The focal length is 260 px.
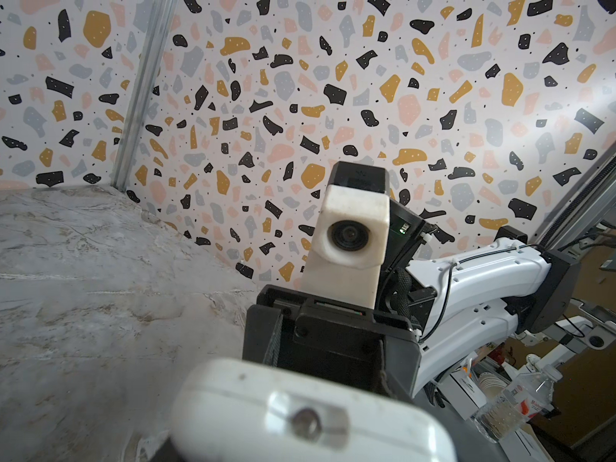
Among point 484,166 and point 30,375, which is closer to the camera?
point 30,375

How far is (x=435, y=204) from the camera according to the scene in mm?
672

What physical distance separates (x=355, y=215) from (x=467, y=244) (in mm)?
683

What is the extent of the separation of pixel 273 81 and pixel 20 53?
1.530ft

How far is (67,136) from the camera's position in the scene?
1.899ft

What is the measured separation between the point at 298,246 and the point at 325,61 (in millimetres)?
436

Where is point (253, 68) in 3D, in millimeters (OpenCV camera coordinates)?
(-138, -376, 660)

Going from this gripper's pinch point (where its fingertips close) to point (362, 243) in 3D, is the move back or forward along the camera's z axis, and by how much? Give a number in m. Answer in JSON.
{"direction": "forward", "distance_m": 0.039}

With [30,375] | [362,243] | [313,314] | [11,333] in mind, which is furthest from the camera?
[11,333]

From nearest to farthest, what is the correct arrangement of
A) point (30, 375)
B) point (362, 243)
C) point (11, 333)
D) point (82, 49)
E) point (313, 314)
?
point (362, 243) → point (313, 314) → point (30, 375) → point (11, 333) → point (82, 49)

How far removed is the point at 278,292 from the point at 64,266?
0.462 meters

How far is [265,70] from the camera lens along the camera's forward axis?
2.160 ft

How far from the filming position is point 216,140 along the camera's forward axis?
27.68 inches

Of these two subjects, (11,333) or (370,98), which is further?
(370,98)

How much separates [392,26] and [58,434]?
85.9cm

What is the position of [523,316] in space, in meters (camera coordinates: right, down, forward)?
(0.306, 0.114, 0.375)

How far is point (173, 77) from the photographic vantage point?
0.682m

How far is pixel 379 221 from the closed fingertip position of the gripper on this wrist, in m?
0.074

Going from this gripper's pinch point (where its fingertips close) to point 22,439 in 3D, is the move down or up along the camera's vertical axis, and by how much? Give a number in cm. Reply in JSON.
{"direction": "down", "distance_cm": 13.8}

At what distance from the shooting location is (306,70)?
65.1cm

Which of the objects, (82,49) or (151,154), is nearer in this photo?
(82,49)

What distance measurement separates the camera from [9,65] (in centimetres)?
44.3

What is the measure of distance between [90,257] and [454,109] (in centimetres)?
82.2

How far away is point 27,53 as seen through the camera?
45.7 centimetres

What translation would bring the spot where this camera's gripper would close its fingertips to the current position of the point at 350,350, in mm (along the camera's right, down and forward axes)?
(29, 12, 60)

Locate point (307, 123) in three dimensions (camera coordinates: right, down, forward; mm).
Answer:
(-2, -253, 672)

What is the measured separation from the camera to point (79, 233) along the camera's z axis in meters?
0.499
